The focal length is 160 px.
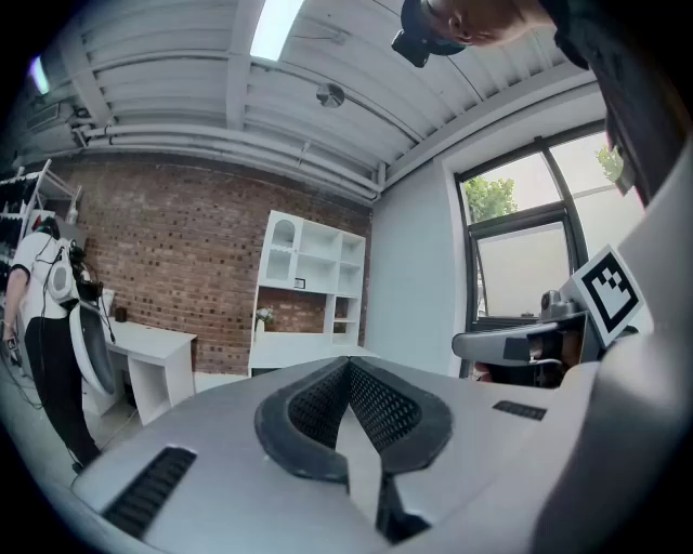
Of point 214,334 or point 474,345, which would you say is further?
point 214,334

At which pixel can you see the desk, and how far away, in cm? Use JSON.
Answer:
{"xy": [310, 344], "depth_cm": 142.6}

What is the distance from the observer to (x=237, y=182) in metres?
1.389

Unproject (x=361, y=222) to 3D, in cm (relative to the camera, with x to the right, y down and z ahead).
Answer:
(18.8, -73.0, 216.6)

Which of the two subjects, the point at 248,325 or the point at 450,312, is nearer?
the point at 450,312

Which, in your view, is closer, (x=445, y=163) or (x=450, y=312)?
(x=450, y=312)

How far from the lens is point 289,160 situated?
1.410m

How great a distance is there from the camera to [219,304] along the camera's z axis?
125.2cm

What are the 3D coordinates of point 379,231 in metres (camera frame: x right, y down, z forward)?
(0.425, -0.591, 2.094)

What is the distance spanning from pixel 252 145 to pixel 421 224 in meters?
1.867

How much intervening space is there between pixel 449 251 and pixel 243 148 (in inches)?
84.13

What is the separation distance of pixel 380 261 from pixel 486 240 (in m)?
1.182

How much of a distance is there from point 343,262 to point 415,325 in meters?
0.927

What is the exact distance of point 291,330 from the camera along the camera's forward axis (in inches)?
62.07

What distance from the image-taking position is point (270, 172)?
5.170ft

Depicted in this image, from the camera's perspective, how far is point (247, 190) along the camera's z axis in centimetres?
144.2

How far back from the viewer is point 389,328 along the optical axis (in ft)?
5.694

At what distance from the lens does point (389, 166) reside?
1.820 meters
